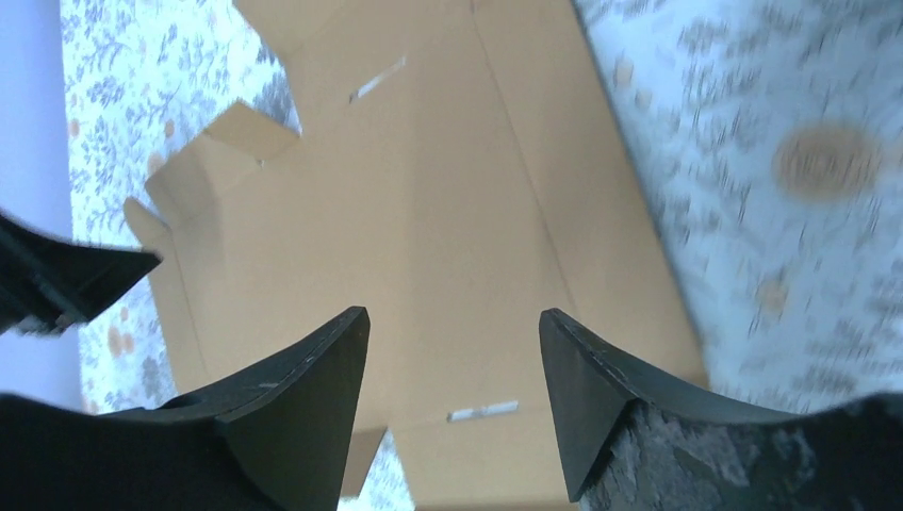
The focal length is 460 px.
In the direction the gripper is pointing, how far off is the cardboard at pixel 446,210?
Around 154 millimetres
